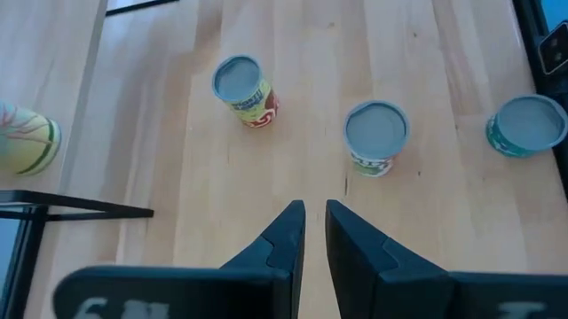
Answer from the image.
Does the yellow-green can @ (30, 132) appear on the left or right relative to the tool tip? -> left
Advance the TCP 20 cm along its approach direction: would it remain short of the yellow-green can @ (30, 132)? Return a boolean. -> False
